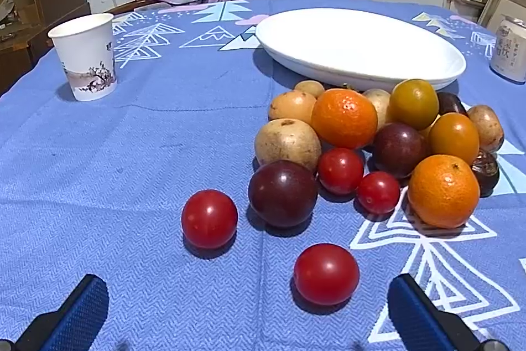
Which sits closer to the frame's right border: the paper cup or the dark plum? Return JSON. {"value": "the dark plum"}
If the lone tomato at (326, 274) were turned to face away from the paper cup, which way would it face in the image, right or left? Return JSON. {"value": "right"}
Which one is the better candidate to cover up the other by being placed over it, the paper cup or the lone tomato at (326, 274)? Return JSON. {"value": "the paper cup"}
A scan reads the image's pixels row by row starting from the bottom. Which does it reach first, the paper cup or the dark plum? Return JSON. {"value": "the dark plum"}
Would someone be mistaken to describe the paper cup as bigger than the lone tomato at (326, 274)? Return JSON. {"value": "no"}
